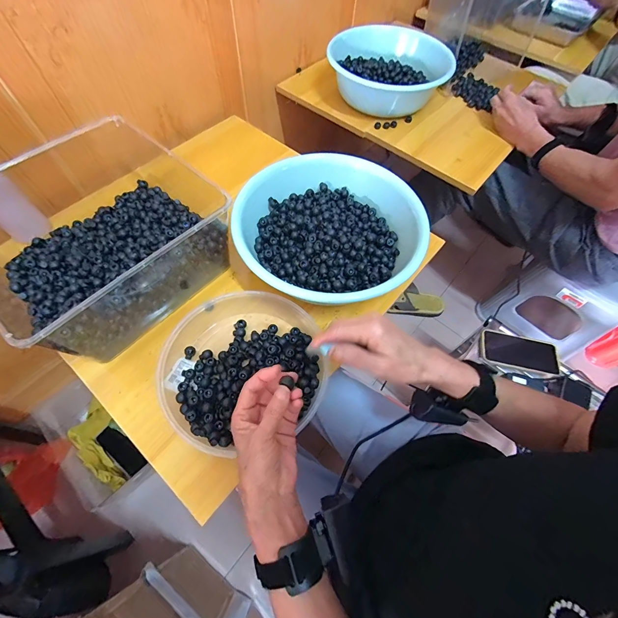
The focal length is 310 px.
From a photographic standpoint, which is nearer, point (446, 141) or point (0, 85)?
point (0, 85)

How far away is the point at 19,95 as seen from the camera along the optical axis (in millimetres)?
477

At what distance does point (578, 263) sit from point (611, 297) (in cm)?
15.8

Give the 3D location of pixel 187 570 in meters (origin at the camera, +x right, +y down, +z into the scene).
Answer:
(-0.279, 0.601, 0.709)

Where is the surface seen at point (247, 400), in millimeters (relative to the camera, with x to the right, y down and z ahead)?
(-65, 96, 323)

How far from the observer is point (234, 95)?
2.492ft

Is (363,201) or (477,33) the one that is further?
(477,33)

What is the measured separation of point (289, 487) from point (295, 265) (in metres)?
0.312

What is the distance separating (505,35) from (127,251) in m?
1.264

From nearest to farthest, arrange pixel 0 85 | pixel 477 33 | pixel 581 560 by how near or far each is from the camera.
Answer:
pixel 581 560
pixel 0 85
pixel 477 33

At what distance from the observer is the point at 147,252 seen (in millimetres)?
470

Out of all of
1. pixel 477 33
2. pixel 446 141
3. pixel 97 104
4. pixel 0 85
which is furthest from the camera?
pixel 477 33

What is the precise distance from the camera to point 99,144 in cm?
59.2

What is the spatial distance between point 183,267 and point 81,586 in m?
0.609

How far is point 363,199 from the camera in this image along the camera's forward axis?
58.4 cm

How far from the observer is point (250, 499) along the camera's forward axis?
0.914ft

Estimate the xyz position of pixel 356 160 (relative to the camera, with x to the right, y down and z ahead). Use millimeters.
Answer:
(84, -262, 542)

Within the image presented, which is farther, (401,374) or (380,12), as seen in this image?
(380,12)

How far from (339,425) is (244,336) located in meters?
0.209

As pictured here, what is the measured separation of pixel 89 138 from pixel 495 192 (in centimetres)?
88.2

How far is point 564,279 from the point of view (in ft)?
2.613

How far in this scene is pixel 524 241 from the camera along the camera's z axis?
30.71 inches

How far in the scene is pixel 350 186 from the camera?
1.898 ft
